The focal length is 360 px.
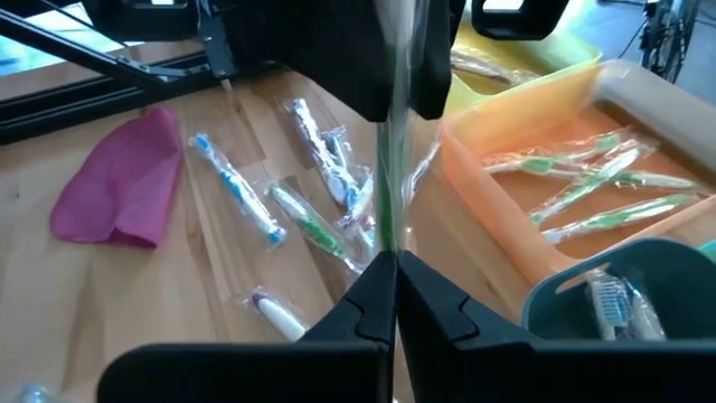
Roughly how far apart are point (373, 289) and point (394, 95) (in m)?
0.042

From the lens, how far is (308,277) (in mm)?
324

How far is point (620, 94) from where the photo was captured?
1.414ft

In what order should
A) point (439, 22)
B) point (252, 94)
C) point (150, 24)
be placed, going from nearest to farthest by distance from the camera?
point (439, 22) → point (150, 24) → point (252, 94)

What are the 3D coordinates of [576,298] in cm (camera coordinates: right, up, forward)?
(15.4, -7.1, 26.2)

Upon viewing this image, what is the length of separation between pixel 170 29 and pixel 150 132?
33.9cm

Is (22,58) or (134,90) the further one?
(22,58)

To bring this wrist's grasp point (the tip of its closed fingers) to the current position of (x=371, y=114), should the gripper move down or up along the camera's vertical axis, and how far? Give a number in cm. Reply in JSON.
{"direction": "up", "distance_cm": 3.9}

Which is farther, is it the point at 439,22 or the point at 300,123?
the point at 300,123

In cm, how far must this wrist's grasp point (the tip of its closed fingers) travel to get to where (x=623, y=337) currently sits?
21.7

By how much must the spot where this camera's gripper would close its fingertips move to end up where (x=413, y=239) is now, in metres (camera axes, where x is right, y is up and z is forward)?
(0.035, -0.018, 0.237)

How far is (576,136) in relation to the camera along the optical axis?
0.425 metres

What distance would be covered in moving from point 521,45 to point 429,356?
0.563 meters

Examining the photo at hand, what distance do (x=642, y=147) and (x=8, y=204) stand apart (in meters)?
0.691

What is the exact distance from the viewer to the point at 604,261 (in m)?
0.249

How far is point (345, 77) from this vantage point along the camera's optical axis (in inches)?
3.47

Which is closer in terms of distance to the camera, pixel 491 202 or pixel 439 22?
pixel 439 22

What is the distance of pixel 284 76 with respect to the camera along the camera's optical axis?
526 mm

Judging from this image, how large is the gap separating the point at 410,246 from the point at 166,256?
231 mm

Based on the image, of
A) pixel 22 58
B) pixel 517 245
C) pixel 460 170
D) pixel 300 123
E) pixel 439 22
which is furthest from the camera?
pixel 22 58

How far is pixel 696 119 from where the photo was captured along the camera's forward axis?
1.221ft

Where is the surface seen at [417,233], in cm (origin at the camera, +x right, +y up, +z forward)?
(5.1, -3.1, 35.0)

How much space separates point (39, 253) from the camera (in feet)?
1.137

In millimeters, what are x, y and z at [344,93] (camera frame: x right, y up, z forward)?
(-5, 27, 91)

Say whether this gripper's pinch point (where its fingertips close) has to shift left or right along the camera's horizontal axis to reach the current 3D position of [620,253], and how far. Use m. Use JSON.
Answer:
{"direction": "right", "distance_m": 0.166}

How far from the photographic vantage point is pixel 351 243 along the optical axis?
33.2cm

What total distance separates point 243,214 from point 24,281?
20.1 cm
